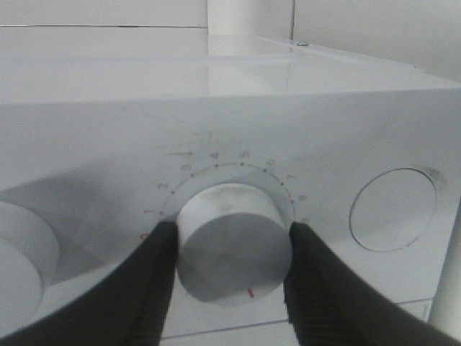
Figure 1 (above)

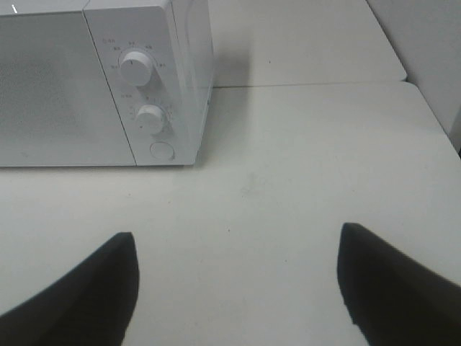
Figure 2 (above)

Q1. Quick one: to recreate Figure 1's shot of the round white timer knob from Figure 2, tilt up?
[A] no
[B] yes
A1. [B]

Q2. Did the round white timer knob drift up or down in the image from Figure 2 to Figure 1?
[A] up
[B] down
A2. [B]

